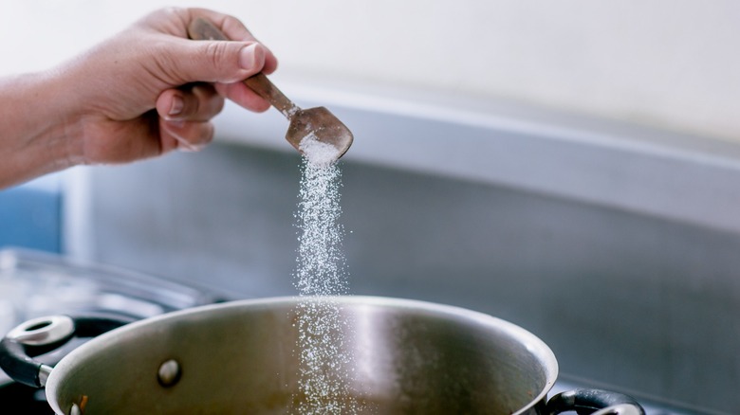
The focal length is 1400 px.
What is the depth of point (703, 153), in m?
0.902
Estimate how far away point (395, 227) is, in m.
1.075
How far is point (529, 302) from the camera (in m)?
1.010
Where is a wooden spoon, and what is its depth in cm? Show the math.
Position in the image: (298, 117)
Edges: (192, 24), (342, 154)
Size in pixels = sqrt((342 - 192)**2 + (154 - 24)**2) = 198 px
Actual size ~ 12.0 cm
Distance from the camera = focal length * actual size / size in pixels = 1400 * 12.0 / 198 = 84.8 cm
